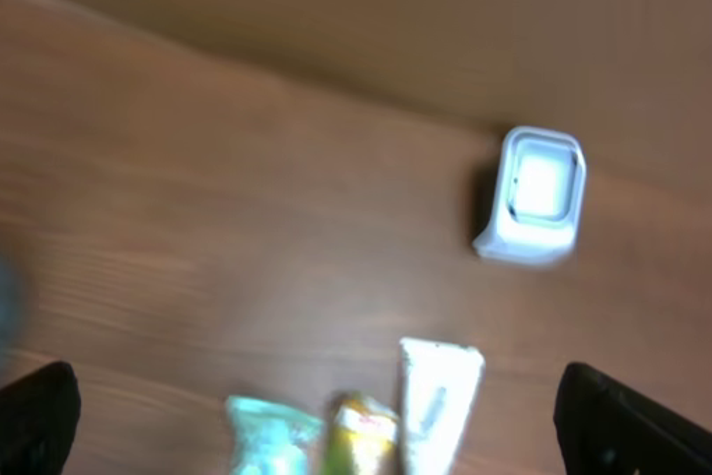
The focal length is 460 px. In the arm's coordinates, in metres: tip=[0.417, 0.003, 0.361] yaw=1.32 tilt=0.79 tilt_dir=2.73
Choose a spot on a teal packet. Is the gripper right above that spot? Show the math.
Teal packet: at (277, 429)
Going straight down, the gripper lands at: (245, 381)
Gap right in the image ≈ 0.030 m
Gap up in the image ≈ -0.042 m
Image right, in the arm's axes = (cos(yaw), sin(yaw)) = (cos(1.32), sin(1.32)) = (0.248, 0.969)
Image up, in the arm's axes = (-sin(yaw), cos(yaw)) = (-0.969, 0.248)
Move = gap right × image right + gap up × image up = 0.030 × (0.248, 0.969) + (-0.042) × (-0.969, 0.248) = (0.048, 0.019) m
Target = tip + move = (0.417, 0.003) + (0.048, 0.019) = (0.465, 0.022) m
Distance to move = √(0.048² + 0.019²) = 0.052 m
Lined up (within 0.02 m)? 0.052 ≥ 0.02, so no
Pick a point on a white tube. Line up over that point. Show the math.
White tube: at (441, 365)
Going straight down, the gripper lands at: (245, 381)
Gap right in the image ≈ 0.192 m
Gap up in the image ≈ 0.016 m
Image right, in the arm's axes = (cos(yaw), sin(yaw)) = (cos(1.32), sin(1.32)) = (0.248, 0.969)
Image up, in the arm's axes = (-sin(yaw), cos(yaw)) = (-0.969, 0.248)
Move = gap right × image right + gap up × image up = 0.192 × (0.248, 0.969) + 0.016 × (-0.969, 0.248) = (0.032, 0.190) m
Target = tip + move = (0.417, 0.003) + (0.032, 0.190) = (0.449, 0.193) m
Distance to move = √(0.032² + 0.190²) = 0.193 m
Lined up before the move (within 0.02 m)? 0.193 ≥ 0.02, so no
